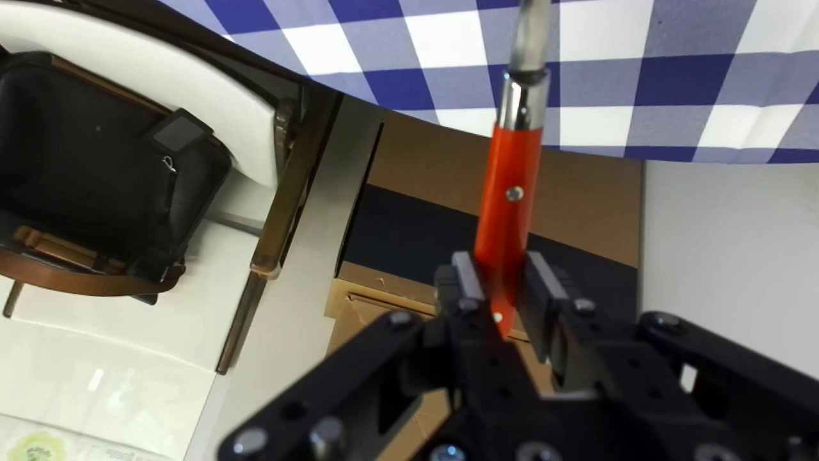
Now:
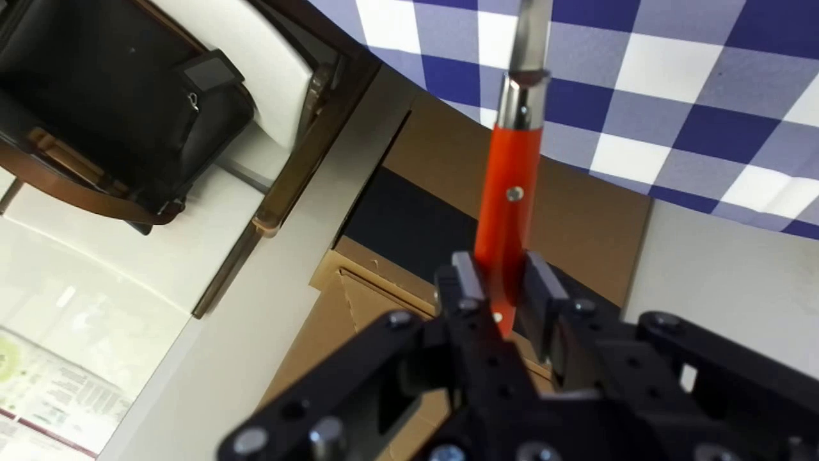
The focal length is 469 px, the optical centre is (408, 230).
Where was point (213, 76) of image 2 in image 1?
[182, 135]
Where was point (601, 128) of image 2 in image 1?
[559, 102]
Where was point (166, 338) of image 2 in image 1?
[196, 400]
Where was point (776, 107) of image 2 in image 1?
[725, 42]
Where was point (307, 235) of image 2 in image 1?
[311, 268]
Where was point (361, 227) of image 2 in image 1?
[360, 248]
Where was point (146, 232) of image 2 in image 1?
[153, 301]
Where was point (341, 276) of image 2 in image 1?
[352, 301]
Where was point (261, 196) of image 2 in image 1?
[256, 240]
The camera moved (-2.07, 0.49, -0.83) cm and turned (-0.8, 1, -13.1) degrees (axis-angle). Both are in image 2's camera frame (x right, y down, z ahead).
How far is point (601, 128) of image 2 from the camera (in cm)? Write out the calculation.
In image 1: (559, 102)
Lens distortion: small
Corrected for the turn = (559, 102) rotated by (0.8, -1, 13.1) degrees = (576, 132)
Disparity in x = 576 - 601 = -25 px
Pixels from centre = 576 - 408 = 168 px
Depth = (focal length * move right - pixels from centre * move ahead) / disparity = (469 * (-2.07) - 168 * (-0.83)) / (-25) = (-970.83 - (-139.44)) / (-25) = -831.39 / (-25) = 33.3 cm
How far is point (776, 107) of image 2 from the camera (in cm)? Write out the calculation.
In image 1: (725, 42)
Lens distortion: small
Corrected for the turn = (725, 42) rotated by (0.8, -1, 13.1) degrees = (749, 112)
Disparity in x = 749 - 776 = -27 px
Pixels from centre = 749 - 408 = 341 px
Depth = (focal length * move right - pixels from centre * move ahead) / disparity = (469 * (-2.07) - 341 * (-0.83)) / (-27) = (-970.83 - (-283.03)) / (-27) = -687.8 / (-27) = 25.5 cm
